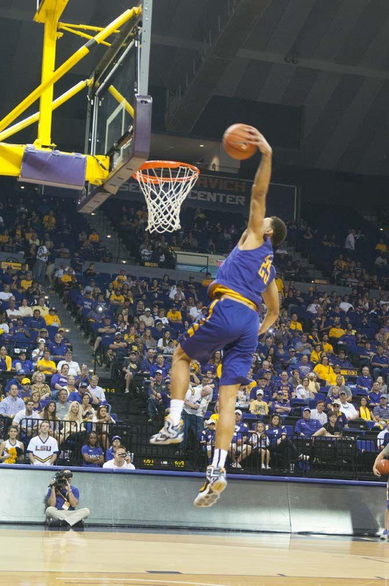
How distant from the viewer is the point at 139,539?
10391 millimetres

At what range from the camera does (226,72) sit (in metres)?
30.2

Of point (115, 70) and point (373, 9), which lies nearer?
point (115, 70)

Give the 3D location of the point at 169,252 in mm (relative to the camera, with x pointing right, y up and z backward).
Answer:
(-897, 1477, -28156)

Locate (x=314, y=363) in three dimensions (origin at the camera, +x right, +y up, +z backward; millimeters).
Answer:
(3317, -1943, -21438)

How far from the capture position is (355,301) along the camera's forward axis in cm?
2738

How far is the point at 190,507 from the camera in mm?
13203

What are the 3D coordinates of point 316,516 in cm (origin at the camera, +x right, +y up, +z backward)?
(218, -397, -1381)

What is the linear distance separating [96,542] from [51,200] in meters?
20.8

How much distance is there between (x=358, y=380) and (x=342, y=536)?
713cm

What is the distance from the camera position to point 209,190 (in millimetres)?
32562

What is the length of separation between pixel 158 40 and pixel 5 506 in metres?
19.7

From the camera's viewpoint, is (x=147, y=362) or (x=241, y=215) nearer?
(x=147, y=362)

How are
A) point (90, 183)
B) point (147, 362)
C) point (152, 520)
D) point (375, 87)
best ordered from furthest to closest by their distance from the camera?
1. point (375, 87)
2. point (147, 362)
3. point (152, 520)
4. point (90, 183)

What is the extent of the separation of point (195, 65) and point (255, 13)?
16.4ft

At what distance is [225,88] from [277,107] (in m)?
2.48

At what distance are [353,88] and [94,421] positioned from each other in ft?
73.7

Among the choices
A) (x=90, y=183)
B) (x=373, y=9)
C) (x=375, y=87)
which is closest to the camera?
(x=90, y=183)

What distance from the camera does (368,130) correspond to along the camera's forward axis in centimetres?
3419

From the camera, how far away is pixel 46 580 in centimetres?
589

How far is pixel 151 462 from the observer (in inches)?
566

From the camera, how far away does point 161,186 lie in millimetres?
12109

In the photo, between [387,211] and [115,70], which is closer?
[115,70]
